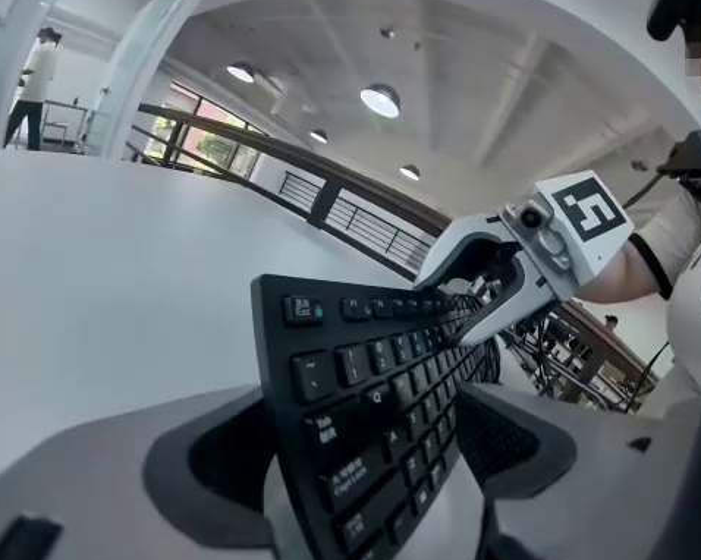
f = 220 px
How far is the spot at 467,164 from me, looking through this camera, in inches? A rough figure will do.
220 inches.
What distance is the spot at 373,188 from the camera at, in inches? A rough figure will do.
30 inches.
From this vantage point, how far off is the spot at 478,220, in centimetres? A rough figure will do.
17 centimetres.
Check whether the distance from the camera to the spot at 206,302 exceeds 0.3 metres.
No.
